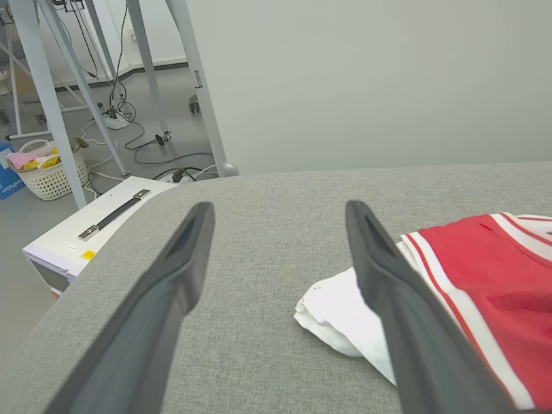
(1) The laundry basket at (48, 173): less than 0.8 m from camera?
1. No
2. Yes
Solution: 1. No
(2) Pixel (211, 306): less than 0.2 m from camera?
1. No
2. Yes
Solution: 1. No
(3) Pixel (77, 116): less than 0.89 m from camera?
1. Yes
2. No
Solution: 2. No
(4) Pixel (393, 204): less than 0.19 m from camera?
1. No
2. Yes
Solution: 1. No
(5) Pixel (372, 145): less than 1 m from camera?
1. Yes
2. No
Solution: 1. Yes
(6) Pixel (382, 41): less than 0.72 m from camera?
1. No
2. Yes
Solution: 2. Yes
